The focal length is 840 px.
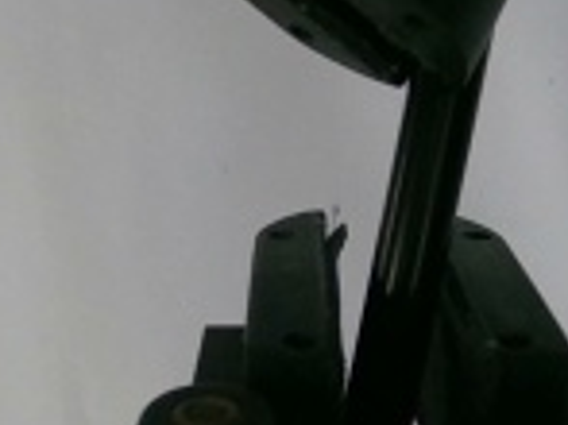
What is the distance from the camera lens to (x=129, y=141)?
240 mm

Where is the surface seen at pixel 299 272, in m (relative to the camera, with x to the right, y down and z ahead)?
(0.002, 0.006, 0.086)

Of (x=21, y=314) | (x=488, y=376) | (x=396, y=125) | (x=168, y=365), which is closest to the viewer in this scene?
(x=488, y=376)

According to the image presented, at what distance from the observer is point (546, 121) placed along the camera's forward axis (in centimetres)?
16.4

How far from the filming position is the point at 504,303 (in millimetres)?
79

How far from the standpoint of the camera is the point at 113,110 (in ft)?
0.804

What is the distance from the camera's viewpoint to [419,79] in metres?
0.086

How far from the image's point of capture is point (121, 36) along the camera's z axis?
244 millimetres

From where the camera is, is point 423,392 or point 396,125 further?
point 396,125

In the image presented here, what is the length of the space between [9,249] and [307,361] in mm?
223

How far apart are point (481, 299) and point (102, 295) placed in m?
0.181

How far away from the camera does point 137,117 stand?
239mm

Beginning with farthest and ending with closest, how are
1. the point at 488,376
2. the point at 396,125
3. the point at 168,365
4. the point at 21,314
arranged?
the point at 21,314 → the point at 168,365 → the point at 396,125 → the point at 488,376

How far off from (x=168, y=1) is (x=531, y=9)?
10.5cm

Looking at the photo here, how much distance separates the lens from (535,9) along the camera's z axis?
166 mm

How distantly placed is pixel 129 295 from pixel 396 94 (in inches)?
3.91

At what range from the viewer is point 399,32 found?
3.00 inches

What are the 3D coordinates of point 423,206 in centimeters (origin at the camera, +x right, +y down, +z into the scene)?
(1.2, 0.0, 7.4)

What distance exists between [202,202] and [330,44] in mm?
137

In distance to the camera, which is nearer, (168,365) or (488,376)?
(488,376)

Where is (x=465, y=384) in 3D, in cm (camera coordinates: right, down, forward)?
(1.7, 1.6, 7.7)
